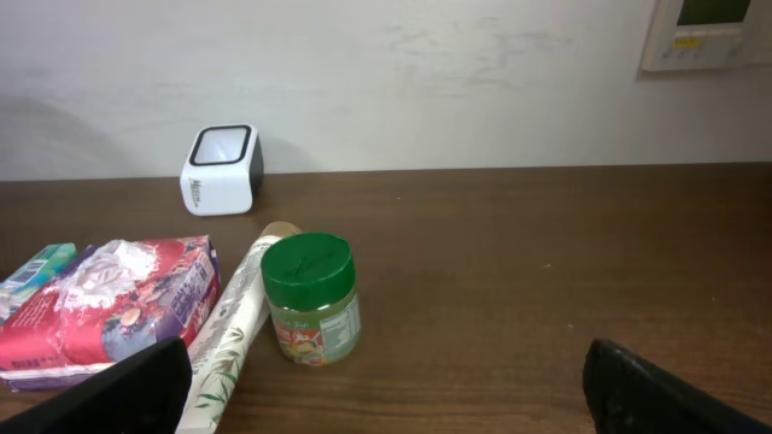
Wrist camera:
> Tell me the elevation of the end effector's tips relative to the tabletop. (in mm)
170
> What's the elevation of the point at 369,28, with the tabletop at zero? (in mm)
210
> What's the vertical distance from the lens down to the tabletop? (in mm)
247
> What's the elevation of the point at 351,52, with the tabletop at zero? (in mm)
180
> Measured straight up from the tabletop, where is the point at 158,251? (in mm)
58
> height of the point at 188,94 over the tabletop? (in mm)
131
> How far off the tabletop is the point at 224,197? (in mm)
27
